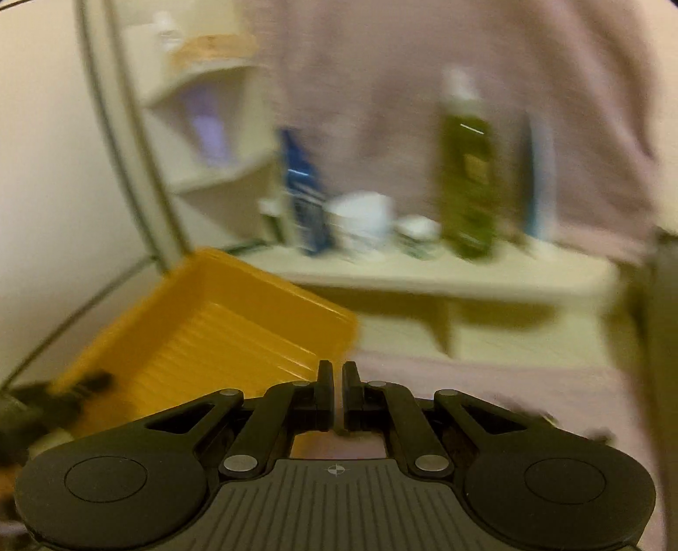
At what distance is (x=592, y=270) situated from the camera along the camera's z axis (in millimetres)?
234

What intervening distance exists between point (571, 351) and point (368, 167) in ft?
0.973

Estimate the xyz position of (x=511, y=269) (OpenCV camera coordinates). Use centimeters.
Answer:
(15.6, -0.7, 26.7)

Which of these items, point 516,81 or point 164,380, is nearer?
point 516,81

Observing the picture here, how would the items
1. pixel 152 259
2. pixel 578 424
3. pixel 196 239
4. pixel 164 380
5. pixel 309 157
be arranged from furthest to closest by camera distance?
pixel 152 259 > pixel 196 239 > pixel 309 157 > pixel 164 380 > pixel 578 424

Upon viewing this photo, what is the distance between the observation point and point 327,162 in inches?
13.67

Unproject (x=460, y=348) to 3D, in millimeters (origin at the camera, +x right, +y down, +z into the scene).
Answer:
(132, 78, 331)

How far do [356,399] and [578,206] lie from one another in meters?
0.293

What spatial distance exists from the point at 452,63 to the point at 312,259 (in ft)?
0.837

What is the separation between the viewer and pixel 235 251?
17.25 inches

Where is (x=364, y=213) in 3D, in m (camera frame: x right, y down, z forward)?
(0.024, -0.060, 0.314)

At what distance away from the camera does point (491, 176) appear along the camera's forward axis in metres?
0.252

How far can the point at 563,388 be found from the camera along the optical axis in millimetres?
240

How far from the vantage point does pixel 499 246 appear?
291 millimetres

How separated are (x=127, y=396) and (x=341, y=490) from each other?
0.312 m

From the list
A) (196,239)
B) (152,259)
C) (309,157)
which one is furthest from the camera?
(152,259)

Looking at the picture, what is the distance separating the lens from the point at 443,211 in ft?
1.041

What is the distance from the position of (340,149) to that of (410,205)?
96 mm

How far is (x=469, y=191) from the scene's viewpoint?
0.263 m

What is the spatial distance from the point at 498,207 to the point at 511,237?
4.4cm

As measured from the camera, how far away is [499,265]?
27.4 centimetres

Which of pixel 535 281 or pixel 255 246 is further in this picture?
pixel 255 246

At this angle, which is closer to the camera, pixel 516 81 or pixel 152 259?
pixel 516 81
